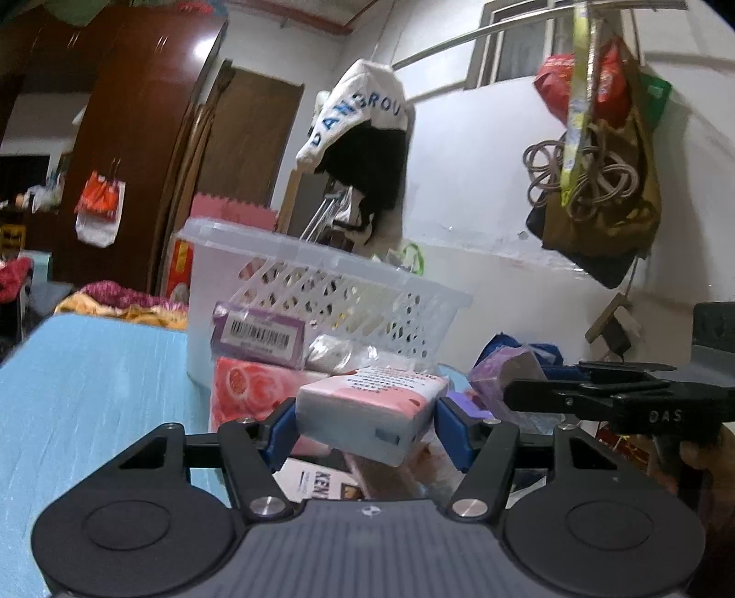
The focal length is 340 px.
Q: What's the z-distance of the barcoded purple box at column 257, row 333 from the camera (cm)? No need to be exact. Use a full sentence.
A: From where the picture was taken, the barcoded purple box at column 257, row 333 is about 20 cm away.
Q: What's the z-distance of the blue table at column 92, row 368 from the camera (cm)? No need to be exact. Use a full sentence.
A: From where the picture was taken, the blue table at column 92, row 368 is about 21 cm away.
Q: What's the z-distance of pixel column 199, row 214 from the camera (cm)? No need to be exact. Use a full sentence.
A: From where the picture was taken, pixel column 199, row 214 is about 233 cm away.
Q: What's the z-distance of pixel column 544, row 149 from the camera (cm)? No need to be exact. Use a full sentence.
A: From where the picture was taken, pixel column 544, row 149 is about 59 cm away.
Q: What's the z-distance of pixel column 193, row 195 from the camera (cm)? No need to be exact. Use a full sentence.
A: From where the picture was taken, pixel column 193, row 195 is about 228 cm away.
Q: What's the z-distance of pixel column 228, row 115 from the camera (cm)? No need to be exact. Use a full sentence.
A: From where the picture was taken, pixel column 228, row 115 is about 224 cm away.
